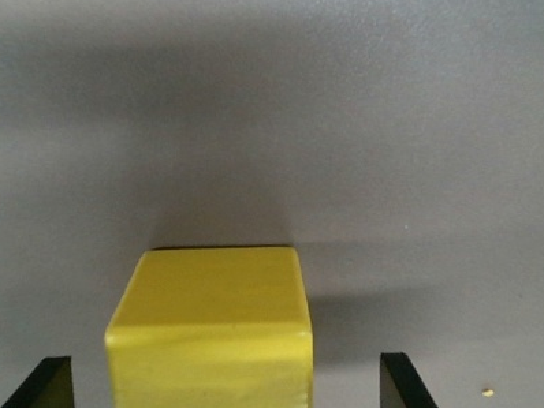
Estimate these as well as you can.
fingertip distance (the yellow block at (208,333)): 0.042 m
